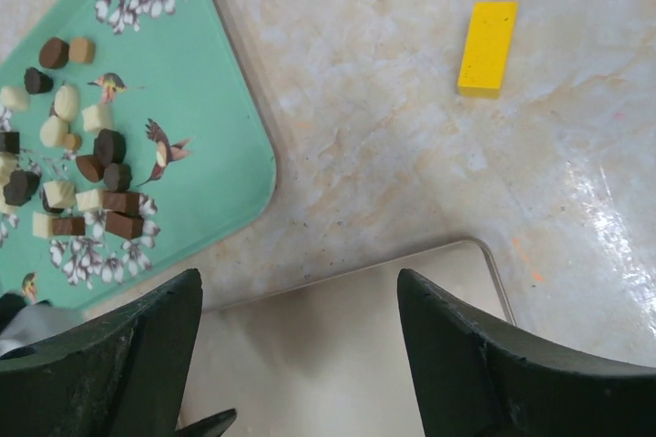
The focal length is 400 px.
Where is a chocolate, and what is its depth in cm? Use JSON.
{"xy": [126, 227], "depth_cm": 37.6}
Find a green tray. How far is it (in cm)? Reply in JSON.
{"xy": [166, 50], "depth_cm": 36.6}
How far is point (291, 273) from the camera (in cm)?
32.4
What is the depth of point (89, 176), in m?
0.393
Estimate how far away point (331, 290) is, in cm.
30.9
